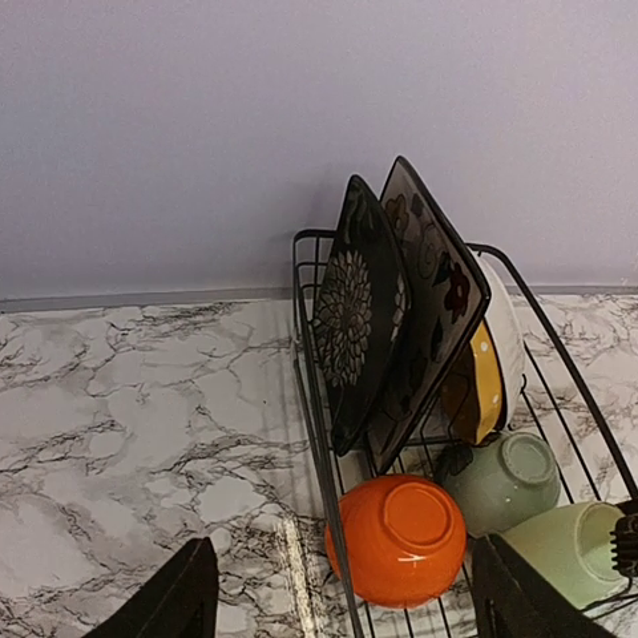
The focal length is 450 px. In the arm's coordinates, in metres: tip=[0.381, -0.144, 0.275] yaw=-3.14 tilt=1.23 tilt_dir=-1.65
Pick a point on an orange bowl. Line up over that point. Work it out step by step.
Orange bowl: at (404, 525)
Going straight down, the gripper lands: below the picture
Error right in the picture ≈ 0.085 m
Error up in the picture ≈ 0.088 m
Picture right, in the arm's axes = (cos(yaw), sin(yaw)) = (cos(-3.14), sin(-3.14)) = (-1.000, -0.002)
Picture up, in the arm's axes = (-sin(yaw), cos(yaw)) = (0.002, -1.000)
Move = error right × picture right + error up × picture up = 0.085 × (-1.000, -0.002) + 0.088 × (0.002, -1.000) = (-0.085, -0.088) m
New position = tip + move = (0.381, -0.144) + (-0.085, -0.088) = (0.296, -0.232) m
Length of the move = √((-0.085)² + (-0.088)²) = 0.122 m
Lined up to begin with (within 0.02 m)? 0.122 ≥ 0.02, so no
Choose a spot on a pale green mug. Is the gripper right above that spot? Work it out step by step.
Pale green mug: at (566, 541)
Going straight down, the gripper lands: below the picture
Error right in the picture ≈ 0.173 m
Error up in the picture ≈ 0.049 m
Picture right, in the arm's axes = (cos(yaw), sin(yaw)) = (cos(-3.14), sin(-3.14)) = (-1.000, -0.002)
Picture up, in the arm's axes = (-sin(yaw), cos(yaw)) = (0.002, -1.000)
Move = error right × picture right + error up × picture up = 0.173 × (-1.000, -0.002) + 0.049 × (0.002, -1.000) = (-0.173, -0.049) m
New position = tip + move = (0.381, -0.144) + (-0.173, -0.049) = (0.208, -0.193) m
Length of the move = √((-0.173)² + (-0.049)²) = 0.180 m
Lined up (within 0.02 m)? 0.180 ≥ 0.02, so no
